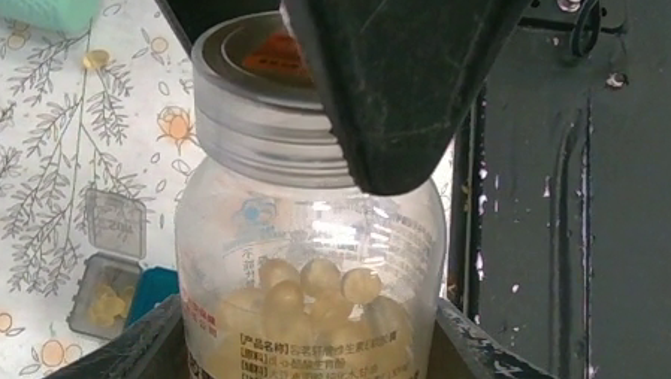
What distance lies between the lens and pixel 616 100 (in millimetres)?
373

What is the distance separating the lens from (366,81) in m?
0.073

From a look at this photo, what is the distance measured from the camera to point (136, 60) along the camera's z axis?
1.160 feet

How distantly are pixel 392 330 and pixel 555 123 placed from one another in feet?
0.949

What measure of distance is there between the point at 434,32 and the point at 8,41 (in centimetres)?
33.7

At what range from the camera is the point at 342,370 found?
0.350 feet

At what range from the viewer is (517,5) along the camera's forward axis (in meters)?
0.083

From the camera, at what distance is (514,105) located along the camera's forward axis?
368 millimetres

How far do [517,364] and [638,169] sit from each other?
0.985 feet

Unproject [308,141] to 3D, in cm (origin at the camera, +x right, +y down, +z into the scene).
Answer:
(-0.4, -0.7, 9.4)

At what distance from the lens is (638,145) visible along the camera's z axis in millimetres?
368

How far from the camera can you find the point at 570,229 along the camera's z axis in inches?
13.90

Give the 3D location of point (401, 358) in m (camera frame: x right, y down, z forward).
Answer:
(0.012, 0.030, 0.112)

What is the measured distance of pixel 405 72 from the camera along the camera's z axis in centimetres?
7.7

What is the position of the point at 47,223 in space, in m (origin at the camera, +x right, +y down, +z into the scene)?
(-0.149, 0.017, 0.326)

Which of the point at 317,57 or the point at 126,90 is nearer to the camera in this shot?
the point at 317,57

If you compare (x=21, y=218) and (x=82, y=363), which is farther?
(x=21, y=218)

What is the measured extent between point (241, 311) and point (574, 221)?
0.290 m

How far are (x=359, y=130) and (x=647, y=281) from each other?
32.3cm

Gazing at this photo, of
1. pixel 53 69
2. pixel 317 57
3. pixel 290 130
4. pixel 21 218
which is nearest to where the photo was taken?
pixel 317 57

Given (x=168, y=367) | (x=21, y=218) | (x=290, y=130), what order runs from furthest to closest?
(x=21, y=218) > (x=168, y=367) > (x=290, y=130)

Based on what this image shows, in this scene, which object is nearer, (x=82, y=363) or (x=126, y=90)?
(x=82, y=363)
